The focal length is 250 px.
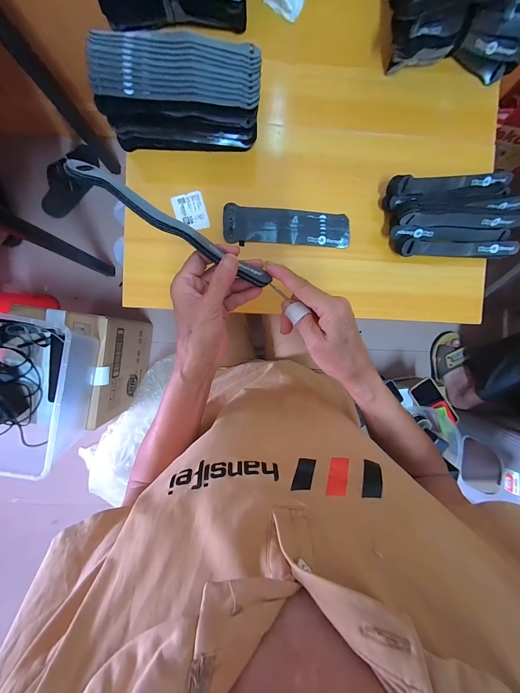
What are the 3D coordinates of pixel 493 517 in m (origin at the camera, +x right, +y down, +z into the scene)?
(0.203, 0.148, 0.218)

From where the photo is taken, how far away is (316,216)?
40.5cm

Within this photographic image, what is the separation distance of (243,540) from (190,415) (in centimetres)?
15.3

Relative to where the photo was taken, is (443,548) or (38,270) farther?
(38,270)

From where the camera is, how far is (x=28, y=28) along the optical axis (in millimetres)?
501

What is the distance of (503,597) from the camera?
0.149 m

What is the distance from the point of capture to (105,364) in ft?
2.066

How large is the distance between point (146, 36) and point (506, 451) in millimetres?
1170

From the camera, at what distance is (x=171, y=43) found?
305 millimetres

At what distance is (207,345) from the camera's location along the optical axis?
242 mm

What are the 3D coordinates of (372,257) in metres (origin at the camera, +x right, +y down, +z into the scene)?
(0.197, -0.157, 0.441)

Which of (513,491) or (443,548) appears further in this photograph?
(513,491)

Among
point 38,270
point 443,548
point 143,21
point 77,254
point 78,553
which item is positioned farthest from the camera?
point 38,270

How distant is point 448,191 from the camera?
1.325ft

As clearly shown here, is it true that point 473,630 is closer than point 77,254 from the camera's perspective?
Yes

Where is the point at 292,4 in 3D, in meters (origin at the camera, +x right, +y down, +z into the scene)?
(0.050, -0.517, 0.380)

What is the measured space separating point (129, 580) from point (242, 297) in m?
0.239

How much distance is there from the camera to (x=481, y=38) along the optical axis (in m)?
0.367

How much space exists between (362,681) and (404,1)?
2.215 feet

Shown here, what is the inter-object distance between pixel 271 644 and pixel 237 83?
516 millimetres

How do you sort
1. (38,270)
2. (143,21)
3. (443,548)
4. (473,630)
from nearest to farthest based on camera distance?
(473,630), (443,548), (143,21), (38,270)

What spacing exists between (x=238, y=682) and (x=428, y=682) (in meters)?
0.082

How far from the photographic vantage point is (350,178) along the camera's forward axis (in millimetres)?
442
